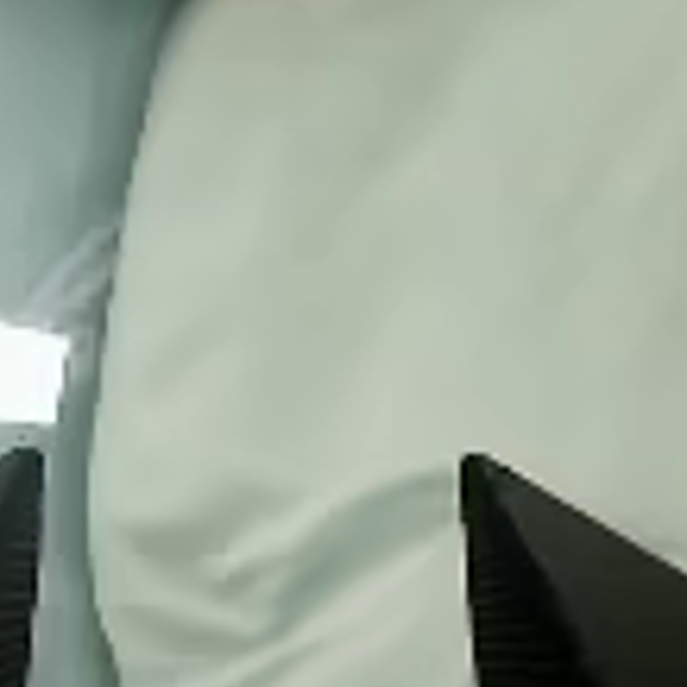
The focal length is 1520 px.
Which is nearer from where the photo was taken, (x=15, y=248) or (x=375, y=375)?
(x=15, y=248)

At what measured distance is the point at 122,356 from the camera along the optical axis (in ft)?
0.818

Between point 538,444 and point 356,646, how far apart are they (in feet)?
0.201

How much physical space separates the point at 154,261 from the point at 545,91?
77 mm

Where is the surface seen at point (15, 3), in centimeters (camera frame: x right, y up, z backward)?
(-4.4, 4.5, -19.9)

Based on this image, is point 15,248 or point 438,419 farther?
point 438,419

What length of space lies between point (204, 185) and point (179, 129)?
13 millimetres

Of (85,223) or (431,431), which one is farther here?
(431,431)

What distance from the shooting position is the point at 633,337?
1.073 feet

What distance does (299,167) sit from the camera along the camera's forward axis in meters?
0.245

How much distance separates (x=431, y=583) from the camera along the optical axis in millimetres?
343

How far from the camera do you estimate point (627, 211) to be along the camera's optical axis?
0.299m

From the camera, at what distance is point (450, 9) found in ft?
0.793

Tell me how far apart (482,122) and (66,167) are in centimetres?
7.8

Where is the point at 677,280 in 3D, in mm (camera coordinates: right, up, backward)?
(71, 13, -324)

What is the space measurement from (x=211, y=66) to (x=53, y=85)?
25mm

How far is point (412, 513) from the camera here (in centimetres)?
32.3

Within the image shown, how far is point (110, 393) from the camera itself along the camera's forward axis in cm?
25.3

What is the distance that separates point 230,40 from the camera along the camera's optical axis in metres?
0.222

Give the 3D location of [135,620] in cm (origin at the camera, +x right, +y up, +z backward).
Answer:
(-4.0, -5.4, -29.4)
